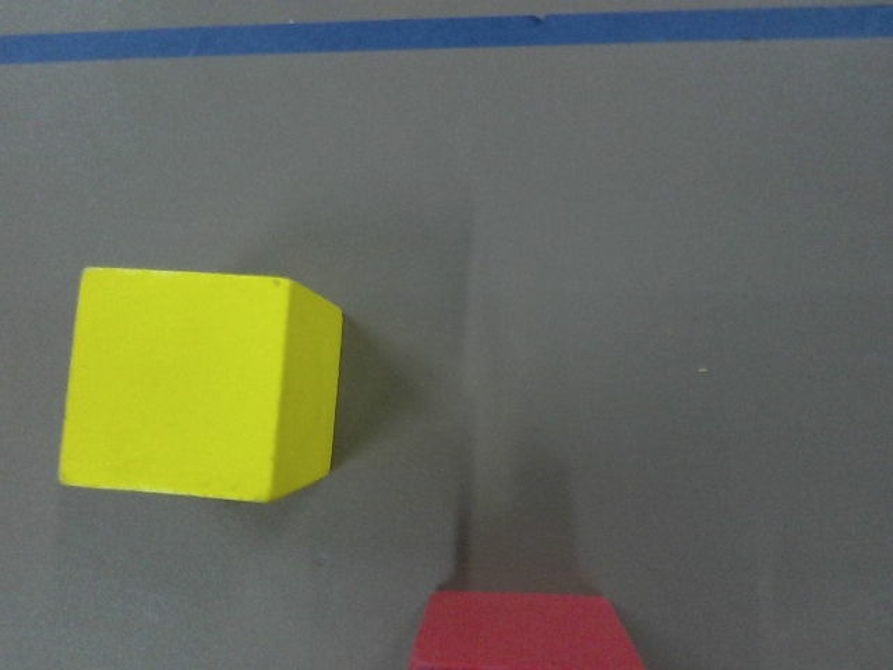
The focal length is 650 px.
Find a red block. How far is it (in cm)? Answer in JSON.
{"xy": [472, 628], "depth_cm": 15.5}
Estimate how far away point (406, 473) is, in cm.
19.0
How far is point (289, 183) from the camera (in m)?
0.201
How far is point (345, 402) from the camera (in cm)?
19.4
